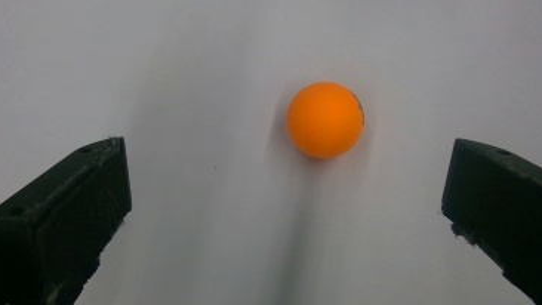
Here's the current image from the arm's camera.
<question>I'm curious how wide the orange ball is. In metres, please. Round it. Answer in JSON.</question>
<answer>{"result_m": 0.04}</answer>
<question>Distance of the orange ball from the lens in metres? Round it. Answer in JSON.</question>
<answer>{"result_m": 0.16}</answer>
